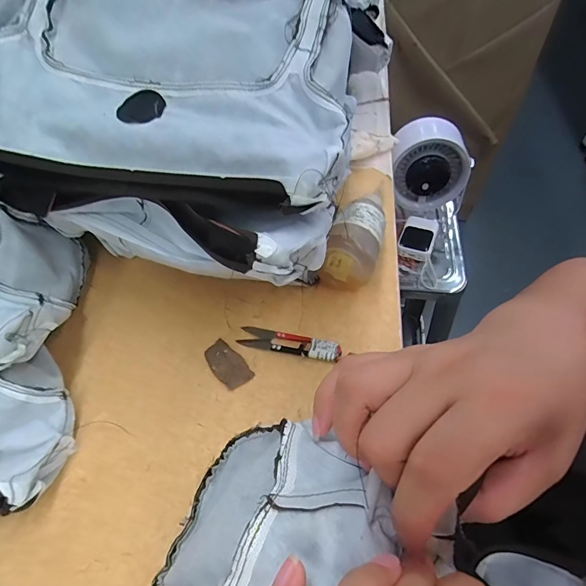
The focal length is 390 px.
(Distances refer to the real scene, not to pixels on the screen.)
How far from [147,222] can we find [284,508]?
284mm

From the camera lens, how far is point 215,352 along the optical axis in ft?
1.252

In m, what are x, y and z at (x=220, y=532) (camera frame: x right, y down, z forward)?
(-0.036, 0.121, 0.189)

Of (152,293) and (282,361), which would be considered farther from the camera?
(152,293)

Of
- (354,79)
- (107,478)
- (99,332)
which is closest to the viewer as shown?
(107,478)

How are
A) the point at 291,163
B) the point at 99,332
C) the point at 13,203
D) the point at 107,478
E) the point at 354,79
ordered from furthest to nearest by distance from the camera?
the point at 354,79
the point at 99,332
the point at 13,203
the point at 107,478
the point at 291,163

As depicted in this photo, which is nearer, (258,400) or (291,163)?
(291,163)

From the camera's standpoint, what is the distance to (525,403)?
0.137m

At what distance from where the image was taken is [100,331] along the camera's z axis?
0.417 meters

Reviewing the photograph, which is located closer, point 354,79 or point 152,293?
point 152,293

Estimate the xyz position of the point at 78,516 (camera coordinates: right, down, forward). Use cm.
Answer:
(-17.0, 18.0, 30.4)

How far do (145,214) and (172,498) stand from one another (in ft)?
0.806

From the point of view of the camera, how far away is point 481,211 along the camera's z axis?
1587 millimetres

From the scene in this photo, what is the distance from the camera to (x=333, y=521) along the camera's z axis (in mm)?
151

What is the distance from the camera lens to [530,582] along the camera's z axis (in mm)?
169

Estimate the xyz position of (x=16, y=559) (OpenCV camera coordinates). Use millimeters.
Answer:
(-210, 204, 289)

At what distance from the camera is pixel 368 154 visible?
0.553 metres

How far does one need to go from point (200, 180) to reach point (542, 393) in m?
0.264

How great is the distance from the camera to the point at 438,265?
749 mm

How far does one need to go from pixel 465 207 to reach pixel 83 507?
158.5 cm

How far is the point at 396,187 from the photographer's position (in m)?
0.792

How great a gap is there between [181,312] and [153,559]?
23.2 centimetres

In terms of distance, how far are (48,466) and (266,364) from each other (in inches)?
7.82
